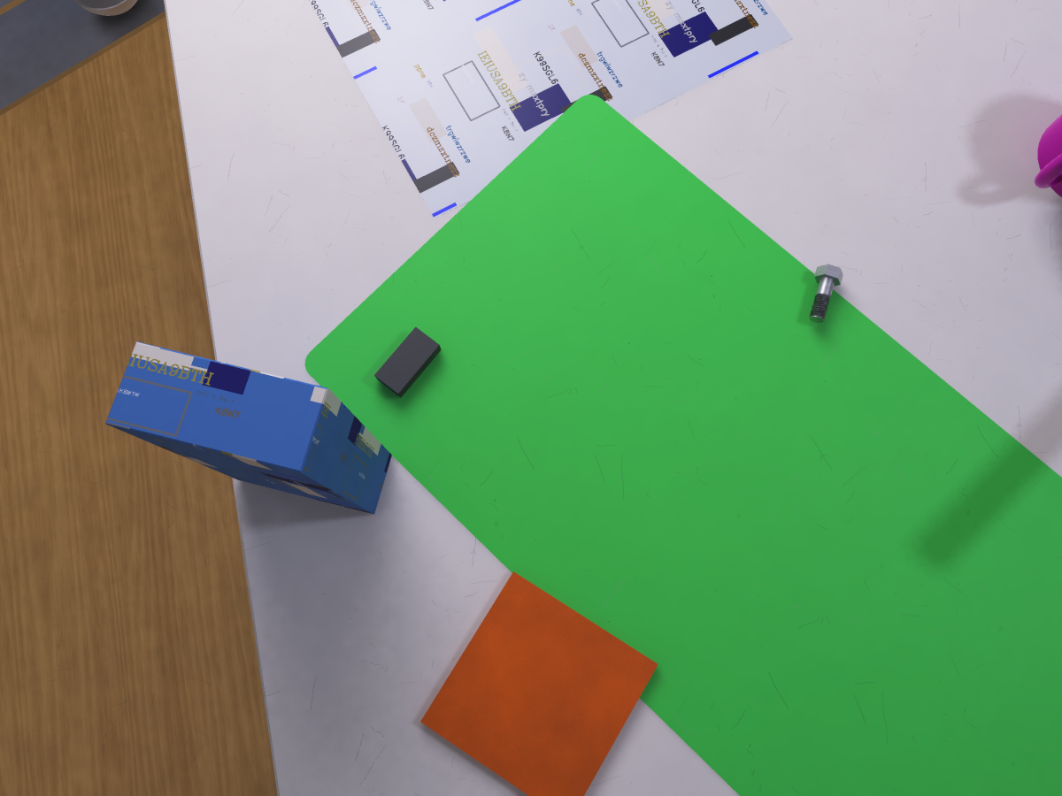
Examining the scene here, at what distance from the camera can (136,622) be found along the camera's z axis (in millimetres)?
1254

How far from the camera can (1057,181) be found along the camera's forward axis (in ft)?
1.828

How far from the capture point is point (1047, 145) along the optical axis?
0.576m

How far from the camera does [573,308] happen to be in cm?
56.1

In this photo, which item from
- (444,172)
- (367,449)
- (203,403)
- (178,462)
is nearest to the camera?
(203,403)

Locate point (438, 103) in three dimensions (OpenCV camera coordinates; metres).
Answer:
(-0.067, -0.213, 0.600)

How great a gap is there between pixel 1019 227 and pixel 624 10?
1.052ft

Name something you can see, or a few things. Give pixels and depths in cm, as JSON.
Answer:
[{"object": "bolt", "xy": [824, 290], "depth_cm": 55.0}, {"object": "box", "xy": [251, 426], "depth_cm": 36.7}]

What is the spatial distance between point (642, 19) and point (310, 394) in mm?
413

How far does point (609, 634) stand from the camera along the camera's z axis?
50.4cm

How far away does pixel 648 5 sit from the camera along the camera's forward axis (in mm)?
619

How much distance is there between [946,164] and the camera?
58.6 cm

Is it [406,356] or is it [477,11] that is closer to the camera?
[406,356]

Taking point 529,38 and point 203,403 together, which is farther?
point 529,38

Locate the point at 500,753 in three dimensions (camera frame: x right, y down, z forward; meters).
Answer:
(-0.018, 0.209, 0.488)

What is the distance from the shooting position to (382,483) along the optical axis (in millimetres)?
529

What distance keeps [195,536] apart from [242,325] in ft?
2.745

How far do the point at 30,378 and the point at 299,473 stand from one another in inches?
47.67
